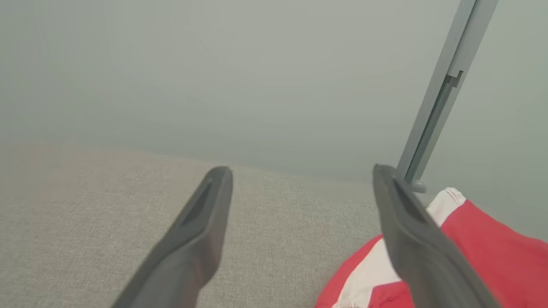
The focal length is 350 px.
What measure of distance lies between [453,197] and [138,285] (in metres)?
0.43

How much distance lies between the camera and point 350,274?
0.841ft

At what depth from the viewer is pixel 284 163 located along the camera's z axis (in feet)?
2.44

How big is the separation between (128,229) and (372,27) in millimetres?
534

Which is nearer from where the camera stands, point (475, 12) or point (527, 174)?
point (475, 12)

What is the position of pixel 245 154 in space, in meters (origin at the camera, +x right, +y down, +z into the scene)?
(-0.057, 0.001, 0.733)

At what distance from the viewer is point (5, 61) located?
2.093ft

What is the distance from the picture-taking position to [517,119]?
0.73 m

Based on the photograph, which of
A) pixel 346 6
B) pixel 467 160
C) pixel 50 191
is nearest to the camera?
pixel 50 191

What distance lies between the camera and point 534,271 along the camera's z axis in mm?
290

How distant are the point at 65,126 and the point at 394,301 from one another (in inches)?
26.73

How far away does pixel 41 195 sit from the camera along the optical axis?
341 mm

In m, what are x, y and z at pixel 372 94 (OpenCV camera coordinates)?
(0.195, -0.120, 0.690)

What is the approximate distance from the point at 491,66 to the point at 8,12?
2.886 ft

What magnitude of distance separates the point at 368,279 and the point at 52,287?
0.22 m

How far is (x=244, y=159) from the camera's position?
2.408 feet

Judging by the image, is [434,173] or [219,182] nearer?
[219,182]

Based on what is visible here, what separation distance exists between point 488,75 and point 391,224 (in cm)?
75.1

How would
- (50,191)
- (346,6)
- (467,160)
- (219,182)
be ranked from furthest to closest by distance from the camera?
(467,160) > (346,6) > (50,191) > (219,182)

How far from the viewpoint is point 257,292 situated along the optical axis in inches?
10.54

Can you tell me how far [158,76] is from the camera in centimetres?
66.0

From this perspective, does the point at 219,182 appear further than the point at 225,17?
No

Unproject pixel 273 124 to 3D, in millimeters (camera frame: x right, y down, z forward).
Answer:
(-1, -58, 709)
